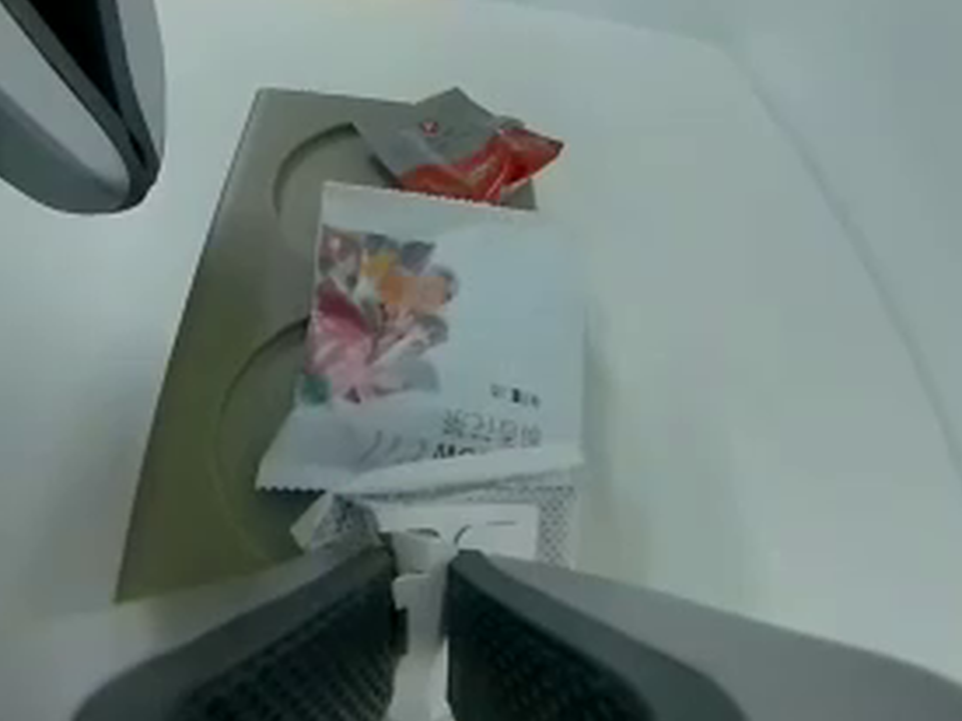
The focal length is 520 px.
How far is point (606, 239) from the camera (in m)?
0.292
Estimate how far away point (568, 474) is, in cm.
13.8
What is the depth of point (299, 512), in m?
0.127
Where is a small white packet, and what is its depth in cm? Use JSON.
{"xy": [449, 313], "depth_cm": 15.1}
